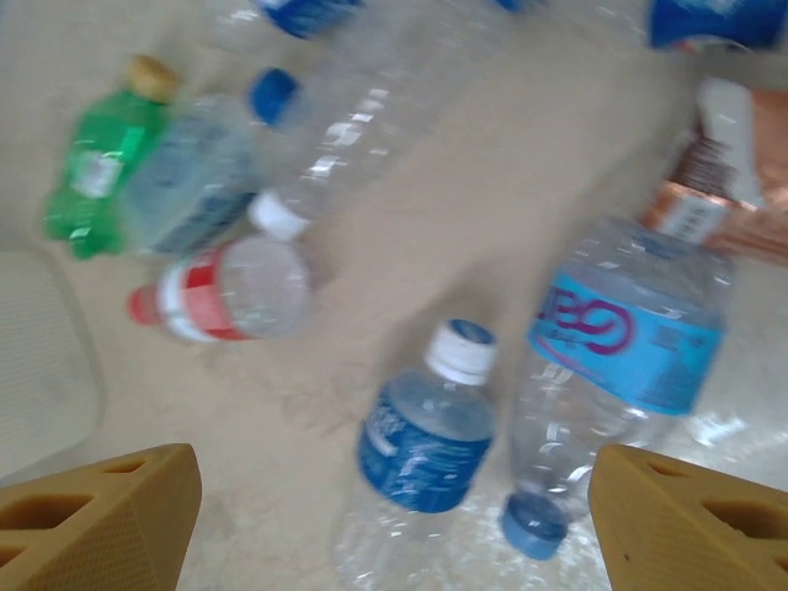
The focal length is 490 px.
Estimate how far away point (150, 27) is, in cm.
36.0
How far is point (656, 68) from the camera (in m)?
0.21
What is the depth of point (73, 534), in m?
0.06
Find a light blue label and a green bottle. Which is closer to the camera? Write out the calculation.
Light blue label: pixel (649, 357), depth ≈ 18.3 cm
Green bottle: pixel (118, 129), depth ≈ 32.1 cm
Depths: 18.3 < 32.1
Closer to the camera: light blue label
